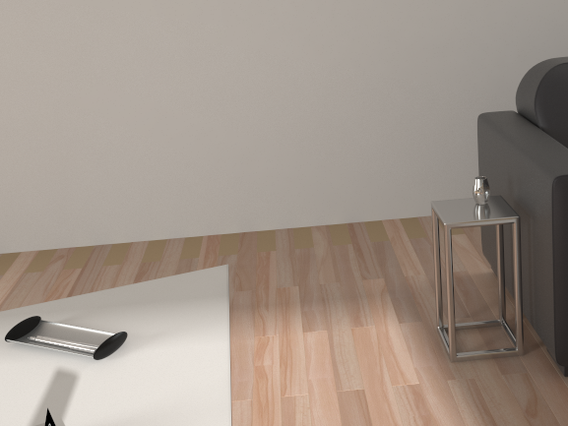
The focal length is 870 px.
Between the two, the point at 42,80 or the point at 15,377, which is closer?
the point at 15,377

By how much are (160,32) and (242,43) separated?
1.22 feet

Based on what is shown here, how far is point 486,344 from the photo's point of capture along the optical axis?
9.62ft

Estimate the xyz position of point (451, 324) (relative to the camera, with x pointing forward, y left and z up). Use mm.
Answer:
(2799, -533, -349)

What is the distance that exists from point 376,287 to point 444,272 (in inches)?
11.9

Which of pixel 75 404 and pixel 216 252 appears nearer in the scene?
pixel 75 404

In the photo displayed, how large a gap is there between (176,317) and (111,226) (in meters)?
2.58

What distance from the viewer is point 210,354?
1520 millimetres

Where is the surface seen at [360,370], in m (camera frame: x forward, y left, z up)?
(2.85, -0.25, -0.50)

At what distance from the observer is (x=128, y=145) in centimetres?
405

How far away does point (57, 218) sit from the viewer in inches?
163

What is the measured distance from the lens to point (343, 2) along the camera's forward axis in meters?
3.86

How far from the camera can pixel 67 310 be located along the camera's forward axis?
175cm

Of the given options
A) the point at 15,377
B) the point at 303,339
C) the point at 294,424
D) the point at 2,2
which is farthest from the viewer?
the point at 2,2

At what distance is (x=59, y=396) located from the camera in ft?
4.70

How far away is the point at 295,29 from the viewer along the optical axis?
389 centimetres

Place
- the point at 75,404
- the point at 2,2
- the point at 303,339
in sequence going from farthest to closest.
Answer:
the point at 2,2
the point at 303,339
the point at 75,404

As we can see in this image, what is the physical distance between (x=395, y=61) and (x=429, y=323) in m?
1.37

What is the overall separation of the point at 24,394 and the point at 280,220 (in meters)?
2.77

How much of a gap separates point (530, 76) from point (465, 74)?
79cm

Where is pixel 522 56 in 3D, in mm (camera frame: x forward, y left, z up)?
(3958, -1116, 728)

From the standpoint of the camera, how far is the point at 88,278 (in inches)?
150

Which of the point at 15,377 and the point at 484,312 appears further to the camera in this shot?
the point at 484,312
